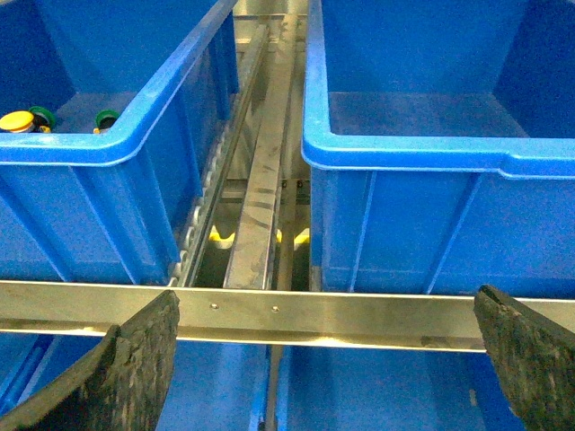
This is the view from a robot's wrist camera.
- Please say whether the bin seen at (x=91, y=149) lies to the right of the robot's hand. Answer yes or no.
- no
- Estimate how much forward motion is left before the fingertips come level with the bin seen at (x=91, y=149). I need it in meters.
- 0.134 m ahead.
